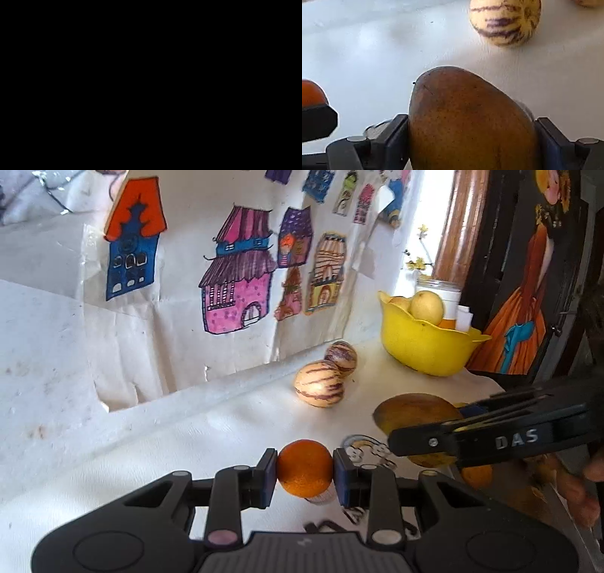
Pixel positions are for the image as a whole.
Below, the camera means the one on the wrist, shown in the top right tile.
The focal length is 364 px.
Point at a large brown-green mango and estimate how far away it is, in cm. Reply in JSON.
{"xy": [473, 143], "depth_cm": 11.3}
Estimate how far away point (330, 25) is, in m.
0.308
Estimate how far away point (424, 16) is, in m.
0.312
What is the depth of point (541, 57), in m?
0.267
